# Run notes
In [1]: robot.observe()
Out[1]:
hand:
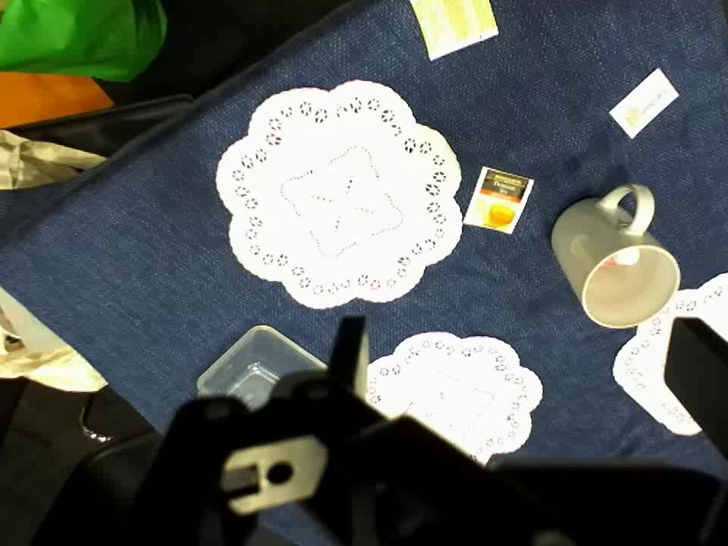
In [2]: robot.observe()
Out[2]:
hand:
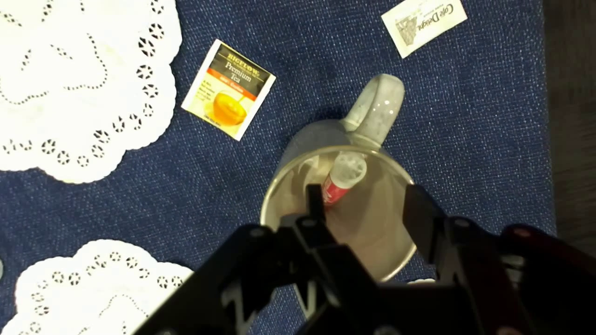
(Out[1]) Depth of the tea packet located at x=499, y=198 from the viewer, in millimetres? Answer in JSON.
{"answer_mm": 571}
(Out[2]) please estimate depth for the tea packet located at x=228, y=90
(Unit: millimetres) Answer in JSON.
{"answer_mm": 284}
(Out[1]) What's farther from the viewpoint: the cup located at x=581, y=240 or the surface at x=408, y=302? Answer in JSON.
{"answer": "surface at x=408, y=302"}
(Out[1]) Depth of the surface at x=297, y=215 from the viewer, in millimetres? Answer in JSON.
{"answer_mm": 583}
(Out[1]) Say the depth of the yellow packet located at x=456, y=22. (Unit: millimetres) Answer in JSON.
{"answer_mm": 487}
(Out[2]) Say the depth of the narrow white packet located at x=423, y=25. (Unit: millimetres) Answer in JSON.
{"answer_mm": 269}
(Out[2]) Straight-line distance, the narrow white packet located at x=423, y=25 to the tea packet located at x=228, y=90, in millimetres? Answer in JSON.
{"answer_mm": 165}
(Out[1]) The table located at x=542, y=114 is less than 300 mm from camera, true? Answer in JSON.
{"answer": false}
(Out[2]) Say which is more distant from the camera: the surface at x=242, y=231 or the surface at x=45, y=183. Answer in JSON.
{"answer": "surface at x=45, y=183"}
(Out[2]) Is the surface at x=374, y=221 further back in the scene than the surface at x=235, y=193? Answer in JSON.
{"answer": false}
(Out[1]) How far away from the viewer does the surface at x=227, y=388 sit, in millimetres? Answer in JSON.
{"answer_mm": 629}
